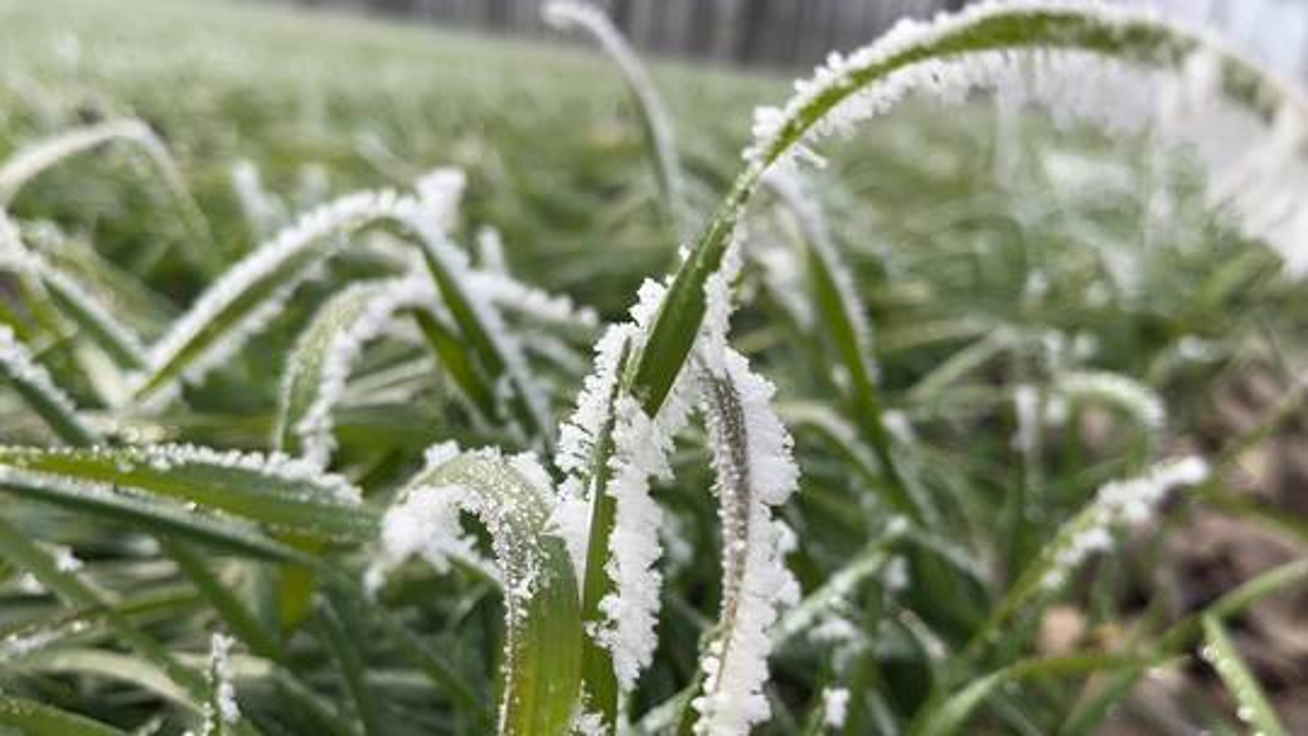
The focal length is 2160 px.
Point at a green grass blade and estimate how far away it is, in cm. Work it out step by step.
Location: (846, 330)
Opposite edges: (790, 175), (916, 521)
Apparent span = √((916 − 790)² + (521 − 175)²) = 368 px
Actual span ≈ 4.6 cm
Distance from the camera = focal length × actual span ÷ apparent span = 2160 × 4.6 ÷ 368 = 27.0 cm
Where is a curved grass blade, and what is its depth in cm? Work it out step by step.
Location: (294, 265)
Opposite edges: (163, 337), (483, 299)
Apparent span = √((483 − 163)² + (337 − 299)²) = 322 px
Actual span ≈ 3.7 cm
Distance from the camera = focal length × actual span ÷ apparent span = 2160 × 3.7 ÷ 322 = 24.8 cm
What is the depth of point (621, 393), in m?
0.181
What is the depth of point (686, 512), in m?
0.266
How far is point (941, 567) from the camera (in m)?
0.277
